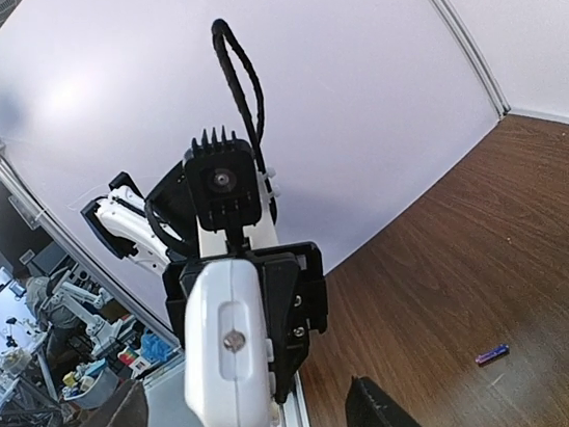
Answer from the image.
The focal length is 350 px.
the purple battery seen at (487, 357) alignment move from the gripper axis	29.5cm to the right; 20.8cm down
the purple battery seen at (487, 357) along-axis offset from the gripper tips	16.8cm
